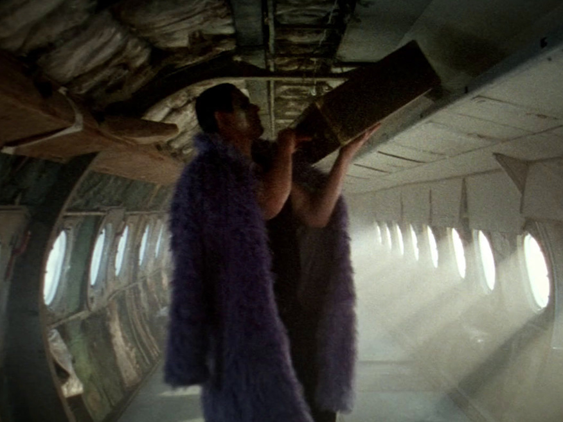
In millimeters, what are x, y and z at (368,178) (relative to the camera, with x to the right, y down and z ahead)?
(1633, -601, 8770)

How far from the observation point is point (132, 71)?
11.4ft

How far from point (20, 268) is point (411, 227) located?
8066mm

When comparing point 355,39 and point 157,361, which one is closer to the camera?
point 355,39

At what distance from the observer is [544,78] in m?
1.95

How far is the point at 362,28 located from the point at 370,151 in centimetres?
262

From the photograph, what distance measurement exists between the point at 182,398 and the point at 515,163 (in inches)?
214

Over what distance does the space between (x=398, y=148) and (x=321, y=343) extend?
111 inches

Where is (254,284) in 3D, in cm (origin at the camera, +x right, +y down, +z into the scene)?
(-12, 34, 218)

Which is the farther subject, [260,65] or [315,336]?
[260,65]

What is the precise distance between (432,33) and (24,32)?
2170 mm

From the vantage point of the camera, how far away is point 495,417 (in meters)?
5.62

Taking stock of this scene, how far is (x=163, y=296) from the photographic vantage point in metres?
11.3

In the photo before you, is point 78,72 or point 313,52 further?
point 313,52

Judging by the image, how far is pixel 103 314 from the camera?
7.65m

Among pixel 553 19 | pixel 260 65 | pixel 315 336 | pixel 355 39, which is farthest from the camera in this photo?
pixel 260 65

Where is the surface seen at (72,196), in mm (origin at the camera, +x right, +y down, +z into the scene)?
(-1971, -143, 4613)

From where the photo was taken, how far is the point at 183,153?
7.49 m

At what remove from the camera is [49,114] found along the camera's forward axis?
2555mm

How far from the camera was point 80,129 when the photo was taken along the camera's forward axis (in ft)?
9.56

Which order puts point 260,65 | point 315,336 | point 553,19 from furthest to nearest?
point 260,65 → point 315,336 → point 553,19

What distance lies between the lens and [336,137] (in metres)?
2.69

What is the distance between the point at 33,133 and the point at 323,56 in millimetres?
2151
